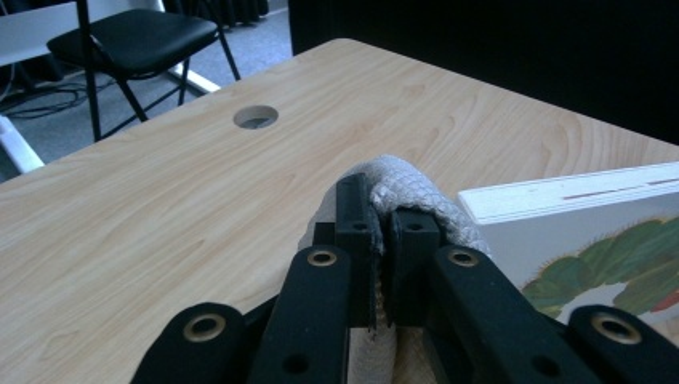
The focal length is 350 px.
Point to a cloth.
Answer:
[409,188]

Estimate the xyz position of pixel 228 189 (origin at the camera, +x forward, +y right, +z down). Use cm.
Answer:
(30.3, -9.7, -0.3)

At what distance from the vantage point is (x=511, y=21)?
101.7 centimetres

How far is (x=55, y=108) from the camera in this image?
4.987 feet

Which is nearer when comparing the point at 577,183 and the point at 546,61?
the point at 577,183

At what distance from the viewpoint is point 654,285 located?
0.178 metres

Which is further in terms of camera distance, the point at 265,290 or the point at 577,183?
the point at 265,290

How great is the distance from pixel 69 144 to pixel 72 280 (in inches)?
55.85

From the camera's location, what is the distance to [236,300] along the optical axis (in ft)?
0.746

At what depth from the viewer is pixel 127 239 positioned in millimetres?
263

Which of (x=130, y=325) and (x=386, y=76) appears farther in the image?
(x=386, y=76)

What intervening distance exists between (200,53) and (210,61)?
4.50 inches

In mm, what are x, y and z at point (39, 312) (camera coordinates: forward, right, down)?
(220, -192, 77)

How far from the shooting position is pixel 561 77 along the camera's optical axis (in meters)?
1.014

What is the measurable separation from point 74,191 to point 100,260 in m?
0.092

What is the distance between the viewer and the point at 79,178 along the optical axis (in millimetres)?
312

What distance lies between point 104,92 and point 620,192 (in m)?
1.969

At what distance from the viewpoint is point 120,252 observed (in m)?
0.254
